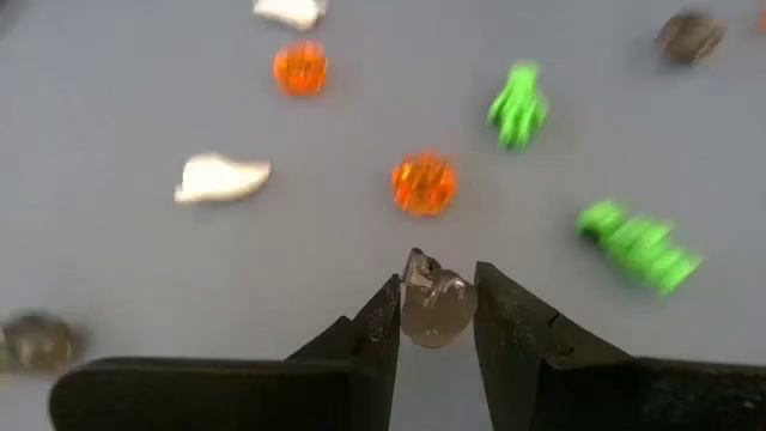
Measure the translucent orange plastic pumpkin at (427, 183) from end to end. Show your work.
Real size ≈ 2.4 cm
Edges: (393, 186), (457, 181)
Apparent size = √((457 − 393)² + (186 − 181)²) = 64 px
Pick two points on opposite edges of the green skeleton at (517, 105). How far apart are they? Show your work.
Real size ≈ 2.0 cm
Edges: (499, 96), (543, 119)
Apparent size = √((543 − 499)² + (119 − 96)²) = 50 px
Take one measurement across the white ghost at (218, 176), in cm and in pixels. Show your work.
Real size ≈ 3.2 cm
Edges: (182, 179), (269, 173)
Apparent size = √((269 − 182)² + (179 − 173)²) = 87 px
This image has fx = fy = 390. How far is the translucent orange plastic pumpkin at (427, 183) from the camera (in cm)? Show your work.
Depth = focal length × real size / apparent size = 390 × 2.4 / 64 = 14.6 cm
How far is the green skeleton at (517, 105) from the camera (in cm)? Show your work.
Depth = focal length × real size / apparent size = 390 × 2.0 / 50 = 15.6 cm
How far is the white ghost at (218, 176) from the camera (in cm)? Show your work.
Depth = focal length × real size / apparent size = 390 × 3.2 / 87 = 14.3 cm
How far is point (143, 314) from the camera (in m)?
0.135
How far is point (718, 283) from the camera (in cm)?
12.4
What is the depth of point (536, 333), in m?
0.067
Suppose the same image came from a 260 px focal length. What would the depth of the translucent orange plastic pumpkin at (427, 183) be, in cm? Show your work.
Depth = focal length × real size / apparent size = 260 × 2.4 / 64 = 9.8 cm
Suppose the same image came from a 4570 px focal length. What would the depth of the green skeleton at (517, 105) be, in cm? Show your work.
Depth = focal length × real size / apparent size = 4570 × 2.0 / 50 = 182.8 cm
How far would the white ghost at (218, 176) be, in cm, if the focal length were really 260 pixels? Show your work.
Depth = focal length × real size / apparent size = 260 × 3.2 / 87 = 9.6 cm
